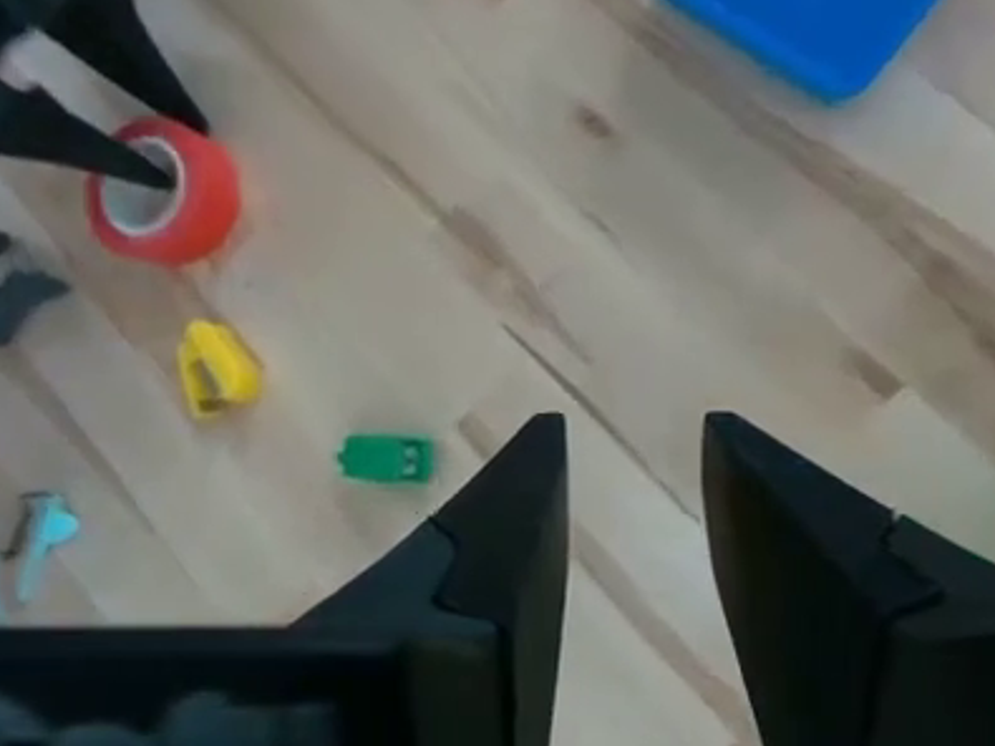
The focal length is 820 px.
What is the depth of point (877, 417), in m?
0.294
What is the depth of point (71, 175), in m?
0.395
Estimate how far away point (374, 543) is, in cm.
33.4
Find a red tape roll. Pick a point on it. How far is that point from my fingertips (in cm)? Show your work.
Where the fingertips would meet: at (656, 460), depth ≈ 10.9 cm
Red tape roll: at (162, 225), depth ≈ 34.9 cm
Forward = object depth - fingertip depth = 34.9 - 10.9 = 24.0 cm
Right of the fingertips ≈ -18.8 cm
Down from the fingertips ≈ -5.9 cm
Distance = sqrt(forward^2 + right^2 + down^2) = sqrt(24.0^2 + (-18.8)^2 + (-5.9)^2) = 31.1 cm
